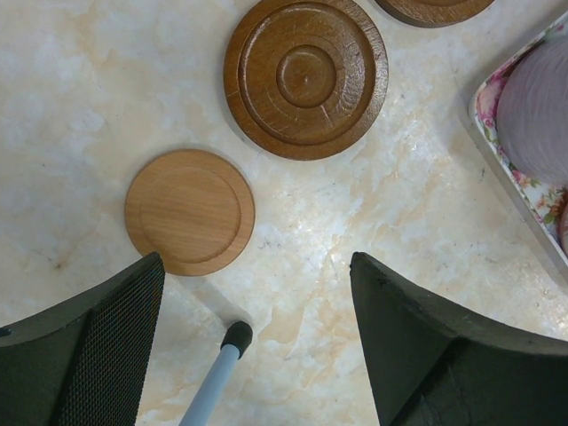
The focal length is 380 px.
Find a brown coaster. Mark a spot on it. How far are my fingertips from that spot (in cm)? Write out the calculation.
Where the fingertips would meet: at (256, 263), depth ≈ 14.9 cm
Brown coaster: at (306, 66), depth ≈ 25.4 cm
Forward = object depth - fingertip depth = 25.4 - 14.9 = 10.5 cm
Right of the fingertips ≈ 3.3 cm
Down from the fingertips ≈ -11.7 cm
Total distance = √(forward² + right² + down²) = √(10.5² + 3.3² + (-11.7)²) = 16.1 cm
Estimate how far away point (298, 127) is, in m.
0.259
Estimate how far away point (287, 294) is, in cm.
29.2
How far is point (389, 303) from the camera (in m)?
0.107
